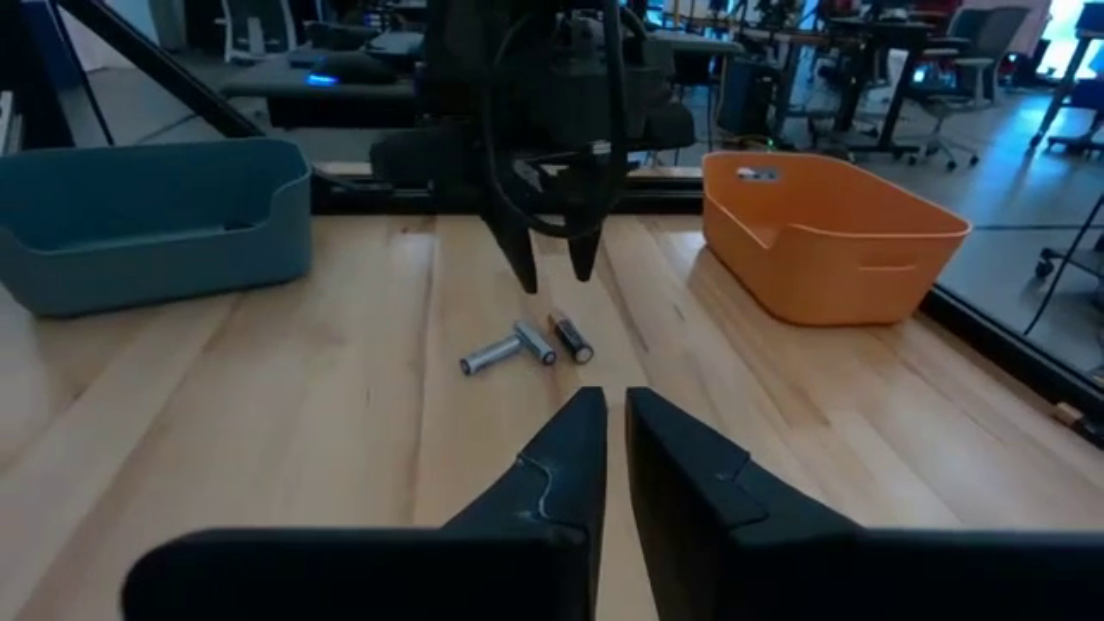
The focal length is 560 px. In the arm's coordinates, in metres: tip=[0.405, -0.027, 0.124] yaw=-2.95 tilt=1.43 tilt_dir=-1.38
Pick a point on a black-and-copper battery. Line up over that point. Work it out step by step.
Black-and-copper battery: at (561, 325)
Going straight down, the gripper lands: below the image
Offset right in the image ≈ -0.003 m
Offset up in the image ≈ 0.238 m
Image right, in the arm's axes = (cos(yaw), sin(yaw)) = (cos(-2.95), sin(-2.95)) = (-0.982, -0.190)
Image up, in the arm's axes = (-sin(yaw), cos(yaw)) = (0.190, -0.982)
Move = offset right × image right + offset up × image up = -0.003 × (-0.982, -0.190) + 0.238 × (0.190, -0.982) = (0.048, -0.233) m
Target = tip + move = (0.405, -0.027) + (0.048, -0.233) = (0.453, -0.260) m
Length of the move = √(0.048² + (-0.233)²) = 0.238 m
Lined up before moving (within 0.02 m)? 0.238 ≥ 0.02, so no
